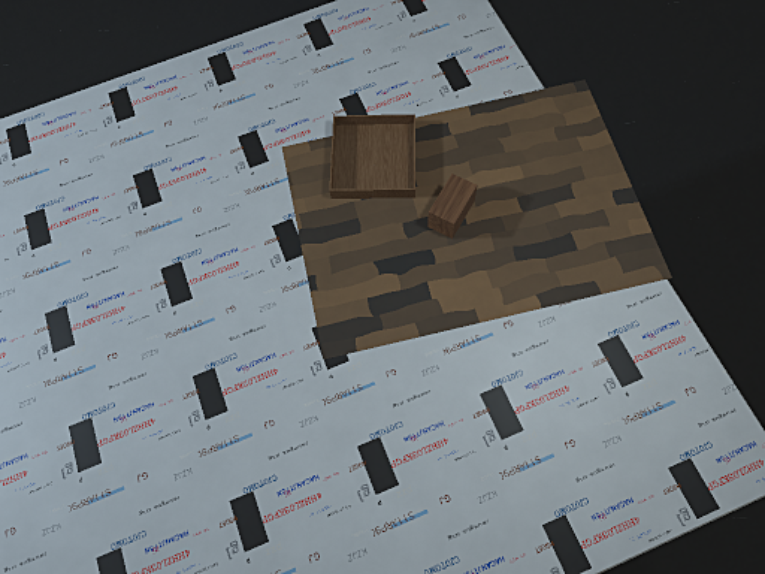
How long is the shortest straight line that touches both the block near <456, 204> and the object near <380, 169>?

4.0 centimeters.

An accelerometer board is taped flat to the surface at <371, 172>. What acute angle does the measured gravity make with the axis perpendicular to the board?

0 deg.

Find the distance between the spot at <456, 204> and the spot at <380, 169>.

14.8 centimeters.

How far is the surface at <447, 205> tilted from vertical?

90 deg.

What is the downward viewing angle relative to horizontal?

68 deg.

